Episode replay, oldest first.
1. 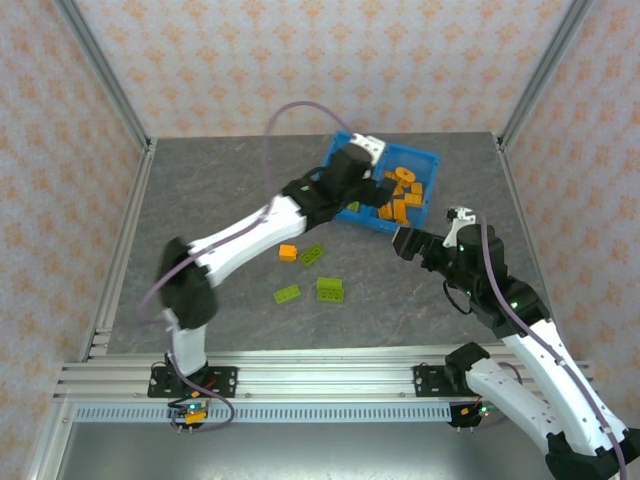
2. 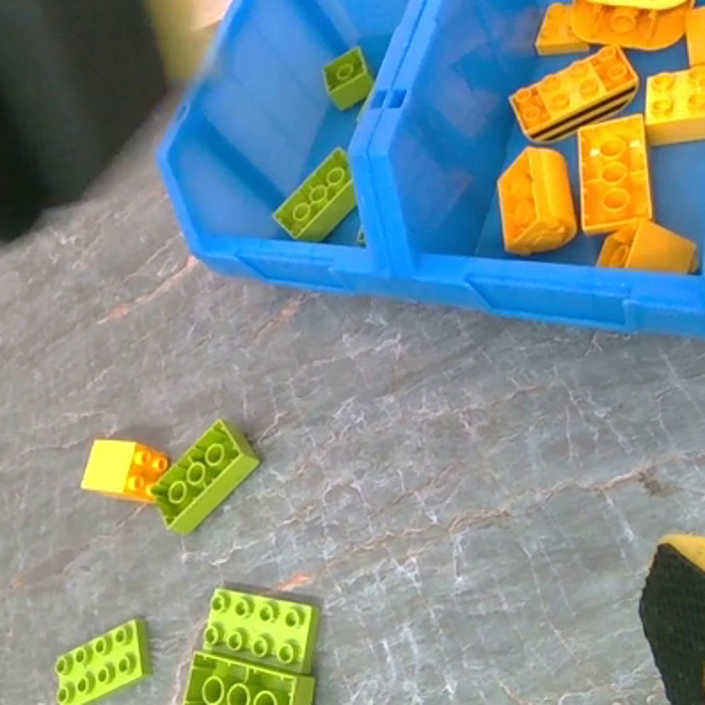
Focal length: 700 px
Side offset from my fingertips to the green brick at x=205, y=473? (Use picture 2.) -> left by 2.1 in
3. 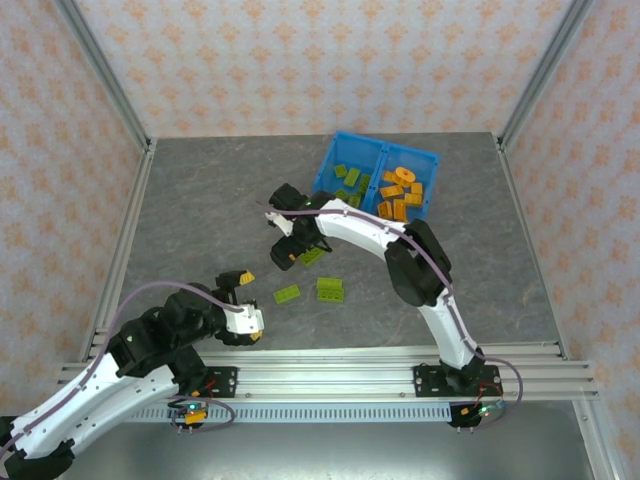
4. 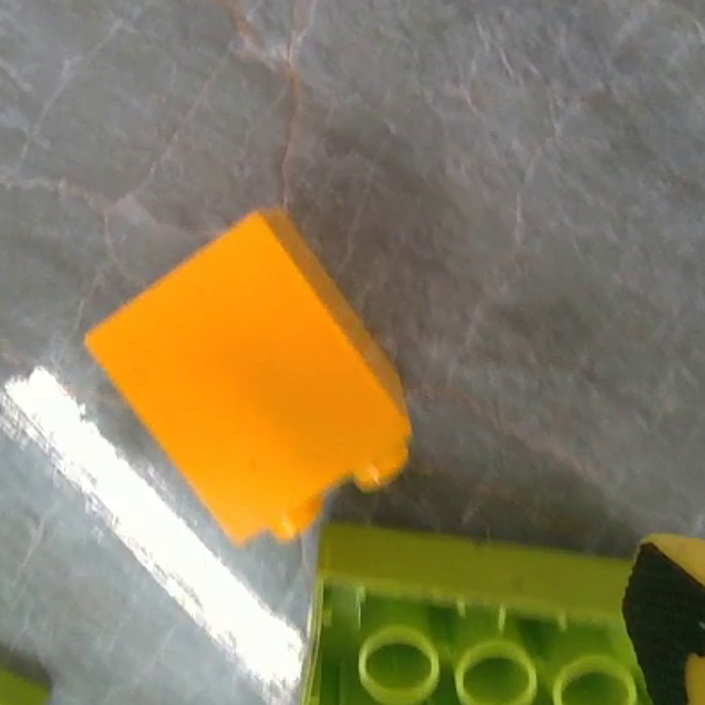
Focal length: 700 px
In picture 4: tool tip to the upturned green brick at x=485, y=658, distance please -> 1.9 in
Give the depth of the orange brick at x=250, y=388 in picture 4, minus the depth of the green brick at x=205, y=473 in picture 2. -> -12.1 in
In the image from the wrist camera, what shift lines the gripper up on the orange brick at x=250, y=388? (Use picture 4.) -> left by 0.3 in, up by 0.7 in
